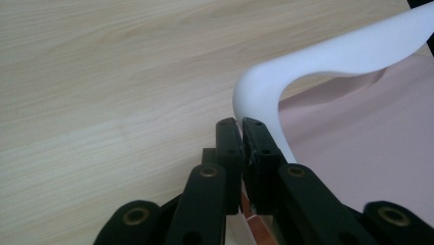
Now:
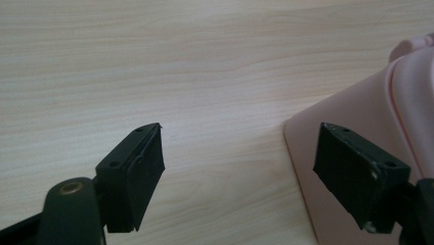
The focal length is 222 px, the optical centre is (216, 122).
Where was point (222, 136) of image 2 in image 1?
[153, 174]
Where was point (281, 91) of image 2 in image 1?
[200, 128]
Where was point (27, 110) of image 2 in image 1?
out of view
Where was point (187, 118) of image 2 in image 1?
[123, 166]
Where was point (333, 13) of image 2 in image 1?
[243, 49]
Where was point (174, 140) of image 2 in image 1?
[114, 185]
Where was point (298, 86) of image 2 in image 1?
[214, 121]
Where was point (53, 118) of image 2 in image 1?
[13, 187]
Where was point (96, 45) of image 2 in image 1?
[39, 119]
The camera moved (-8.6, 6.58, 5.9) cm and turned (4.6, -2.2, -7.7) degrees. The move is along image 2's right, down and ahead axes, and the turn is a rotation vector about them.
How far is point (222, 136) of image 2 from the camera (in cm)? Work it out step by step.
In image 1: (153, 174)
Lens distortion: small
With the camera's turn undone = (153, 174) rotated by (-4.6, 2.2, 7.7) degrees = (153, 184)
Parallax in x = 153 − 222 = -69 px
Pixels from centre = 153 − 216 = -63 px
Depth = (focal length × move right − pixels from centre × move ahead) / parallax = (222 × (-8.6) − (-63) × 5.9) / (-69) = (-1909.2 − (-371.7)) / (-69) = -1537.5 / (-69) = 22.3 cm
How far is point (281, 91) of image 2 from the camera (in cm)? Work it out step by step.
In image 1: (200, 128)
Lens distortion: small
With the camera's turn undone = (200, 128) rotated by (-4.6, 2.2, 7.7) degrees = (207, 144)
Parallax in x = 207 − 281 = -74 px
Pixels from centre = 207 − 216 = -9 px
Depth = (focal length × move right − pixels from centre × move ahead) / parallax = (222 × (-8.6) − (-9) × 5.9) / (-74) = (-1909.2 − (-53.1)) / (-74) = -1856.1 / (-74) = 25.1 cm
